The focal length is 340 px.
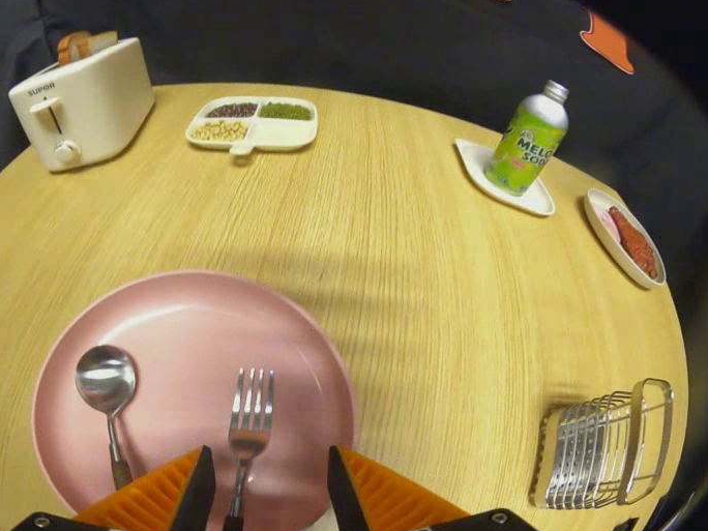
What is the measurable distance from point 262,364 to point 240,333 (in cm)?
2.9

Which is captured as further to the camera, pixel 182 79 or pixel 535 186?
pixel 182 79

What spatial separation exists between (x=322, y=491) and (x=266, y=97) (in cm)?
55.4

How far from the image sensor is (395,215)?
13.17 inches

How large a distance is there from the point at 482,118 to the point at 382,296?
1.839 feet

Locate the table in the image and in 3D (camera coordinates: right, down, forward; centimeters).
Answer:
(409,272), at (4.8, 0.6, 29.1)

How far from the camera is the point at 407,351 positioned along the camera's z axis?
24.3cm

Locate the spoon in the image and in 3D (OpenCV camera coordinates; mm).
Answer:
(107, 386), at (-154, 85, 160)

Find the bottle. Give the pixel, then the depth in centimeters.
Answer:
(530, 142), 34.1 centimeters

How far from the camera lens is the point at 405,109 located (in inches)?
21.28

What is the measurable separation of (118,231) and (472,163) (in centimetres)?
43.9

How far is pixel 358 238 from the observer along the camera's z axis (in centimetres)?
30.5

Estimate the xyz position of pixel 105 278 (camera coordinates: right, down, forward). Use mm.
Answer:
(-203, 5, 226)

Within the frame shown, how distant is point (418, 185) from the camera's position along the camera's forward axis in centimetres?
37.8

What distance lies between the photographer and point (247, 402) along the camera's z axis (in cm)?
18.7

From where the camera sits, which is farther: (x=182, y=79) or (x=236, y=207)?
(x=182, y=79)

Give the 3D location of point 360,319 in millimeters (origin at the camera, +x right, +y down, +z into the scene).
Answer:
(6, 46, 253)

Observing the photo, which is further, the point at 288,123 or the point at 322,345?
the point at 288,123

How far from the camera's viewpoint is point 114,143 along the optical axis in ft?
1.023

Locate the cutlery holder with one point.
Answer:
[603, 448]

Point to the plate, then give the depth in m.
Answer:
[192, 345], 0.202 m

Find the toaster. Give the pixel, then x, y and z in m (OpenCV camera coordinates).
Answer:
[83,107], at (-0.271, -0.223, 0.245)

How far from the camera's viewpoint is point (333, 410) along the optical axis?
189 millimetres
